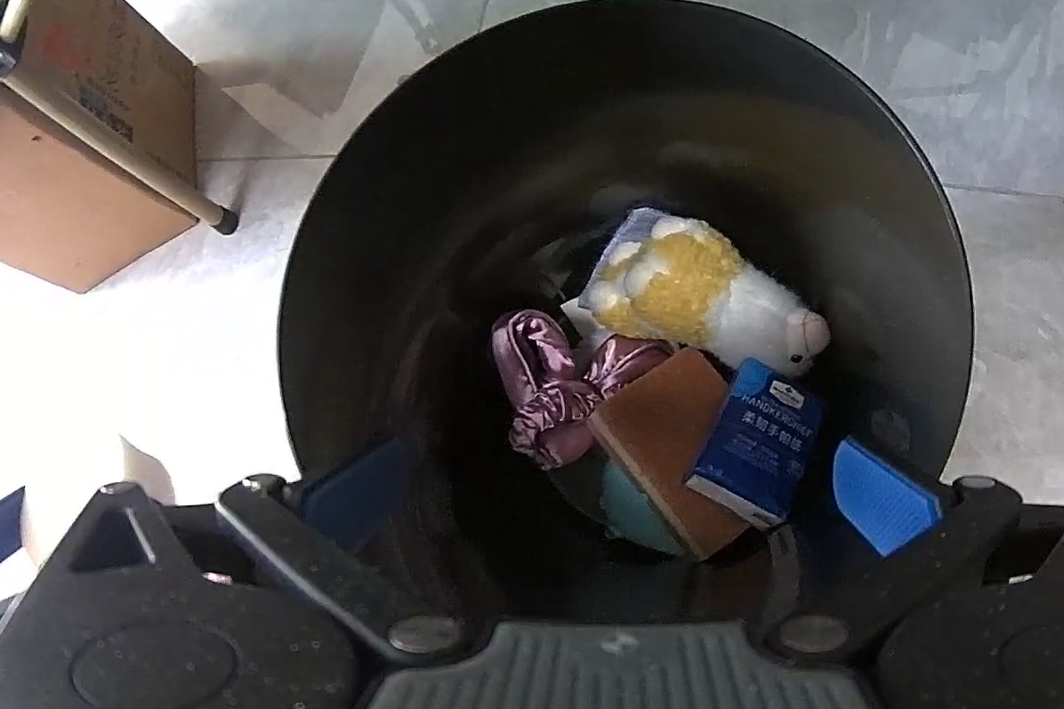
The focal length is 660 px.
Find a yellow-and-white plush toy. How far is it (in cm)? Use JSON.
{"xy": [672, 278], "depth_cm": 33.7}
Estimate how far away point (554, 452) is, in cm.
34.6
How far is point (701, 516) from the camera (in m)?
0.33
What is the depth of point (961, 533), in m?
0.07
